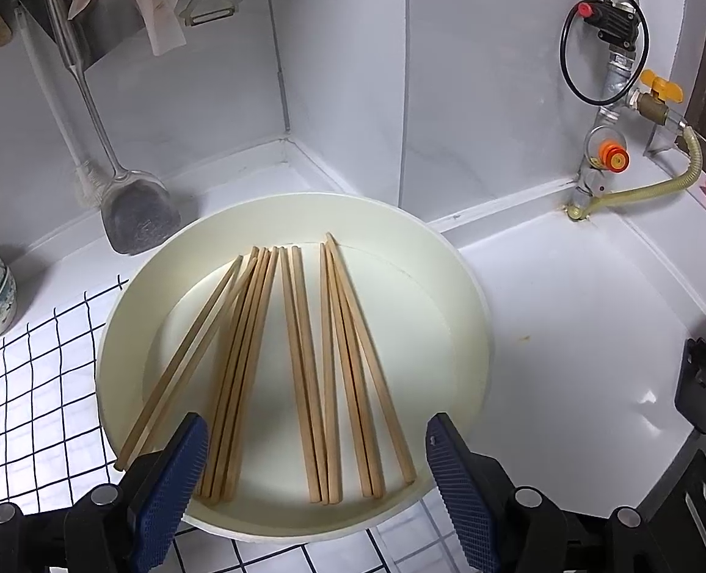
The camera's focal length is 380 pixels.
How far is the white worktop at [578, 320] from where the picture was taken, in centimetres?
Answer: Approx. 34.5 cm.
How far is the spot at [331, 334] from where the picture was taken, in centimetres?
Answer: Approx. 30.6 cm.
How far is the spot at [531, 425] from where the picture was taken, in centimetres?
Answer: Approx. 27.5 cm.
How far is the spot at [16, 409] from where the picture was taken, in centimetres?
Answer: Approx. 26.9 cm.
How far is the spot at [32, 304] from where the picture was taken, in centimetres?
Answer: Approx. 36.9 cm.
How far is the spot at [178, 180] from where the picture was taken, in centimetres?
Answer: Approx. 46.1 cm.
